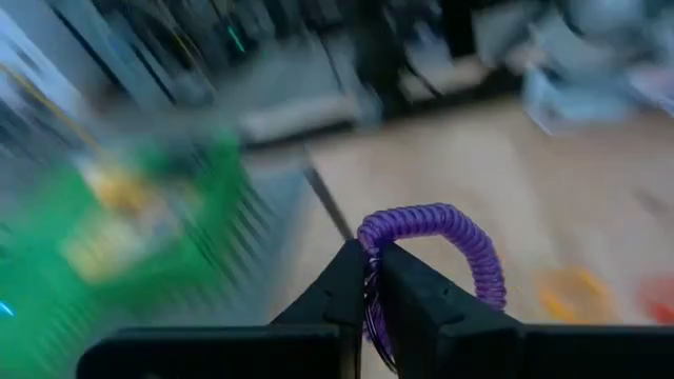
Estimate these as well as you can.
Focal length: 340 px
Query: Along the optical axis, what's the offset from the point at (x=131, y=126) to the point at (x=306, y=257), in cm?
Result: -365.9 centimeters
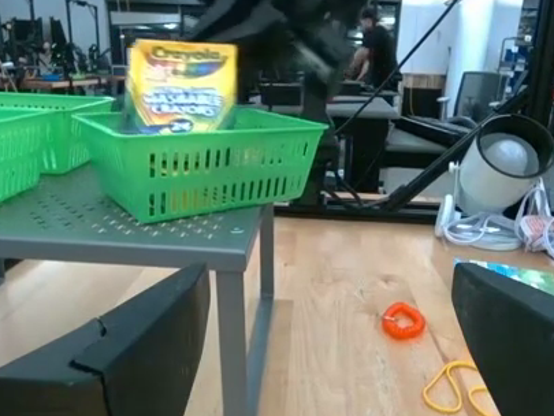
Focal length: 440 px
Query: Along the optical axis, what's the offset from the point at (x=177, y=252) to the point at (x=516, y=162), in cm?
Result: 37.6 centimeters
